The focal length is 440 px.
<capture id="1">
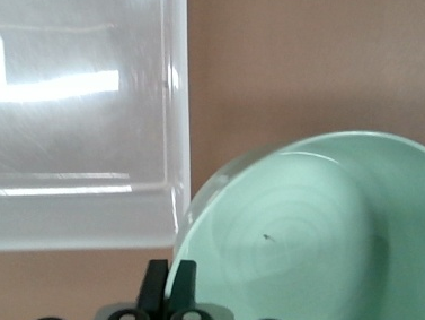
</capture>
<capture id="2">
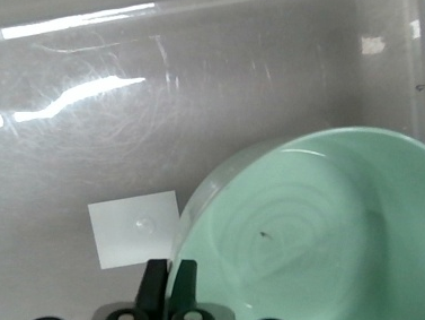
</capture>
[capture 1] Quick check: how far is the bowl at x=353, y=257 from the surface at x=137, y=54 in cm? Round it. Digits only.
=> 22
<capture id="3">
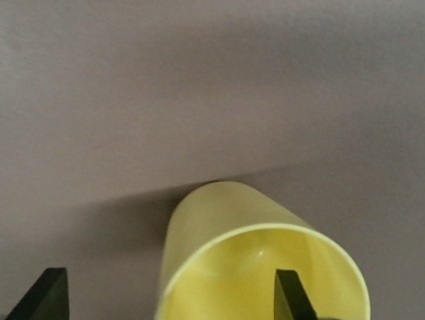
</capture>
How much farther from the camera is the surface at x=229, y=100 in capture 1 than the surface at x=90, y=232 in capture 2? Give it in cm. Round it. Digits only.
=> 13
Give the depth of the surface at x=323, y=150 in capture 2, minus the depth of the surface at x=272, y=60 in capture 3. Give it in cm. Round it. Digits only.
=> -3
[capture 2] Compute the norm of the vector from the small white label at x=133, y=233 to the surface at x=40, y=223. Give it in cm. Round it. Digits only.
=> 5
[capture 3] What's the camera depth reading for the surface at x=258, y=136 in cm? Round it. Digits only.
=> 22
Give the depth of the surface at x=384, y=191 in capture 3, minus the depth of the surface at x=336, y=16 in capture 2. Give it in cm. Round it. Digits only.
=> 3
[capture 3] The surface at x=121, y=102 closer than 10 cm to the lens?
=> no
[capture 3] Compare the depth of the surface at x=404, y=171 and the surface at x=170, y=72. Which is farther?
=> surface at x=404, y=171
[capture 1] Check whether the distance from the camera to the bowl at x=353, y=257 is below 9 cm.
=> no
